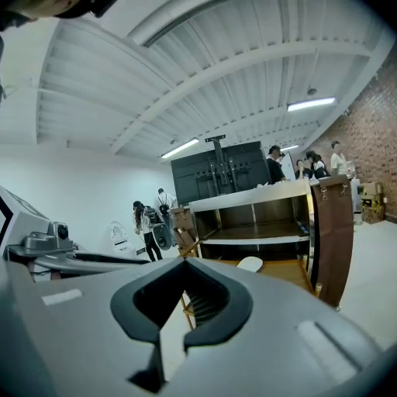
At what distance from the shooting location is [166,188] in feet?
11.076

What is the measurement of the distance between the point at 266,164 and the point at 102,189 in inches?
109.31

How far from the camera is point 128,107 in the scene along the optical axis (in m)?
1.347

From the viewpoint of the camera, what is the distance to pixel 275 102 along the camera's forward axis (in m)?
1.798

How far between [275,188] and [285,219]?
480mm

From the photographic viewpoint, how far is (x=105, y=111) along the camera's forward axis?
1222 mm

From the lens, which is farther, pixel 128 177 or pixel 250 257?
pixel 128 177

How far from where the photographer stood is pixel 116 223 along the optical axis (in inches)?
74.98

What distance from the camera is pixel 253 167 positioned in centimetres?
118.6

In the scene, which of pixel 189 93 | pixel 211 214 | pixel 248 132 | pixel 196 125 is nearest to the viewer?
pixel 211 214

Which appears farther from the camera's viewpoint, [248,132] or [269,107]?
[248,132]

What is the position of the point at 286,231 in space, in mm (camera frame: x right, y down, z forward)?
(545, 201, 630)

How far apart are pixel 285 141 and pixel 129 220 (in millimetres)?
5154

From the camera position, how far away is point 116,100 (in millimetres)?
1146

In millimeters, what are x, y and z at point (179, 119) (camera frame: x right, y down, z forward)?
(-329, -1472, 1924)

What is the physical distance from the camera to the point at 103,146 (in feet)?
6.327

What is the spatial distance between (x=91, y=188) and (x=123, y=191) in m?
0.686

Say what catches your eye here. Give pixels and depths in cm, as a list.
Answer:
- slipper (250, 264): 54.4 cm
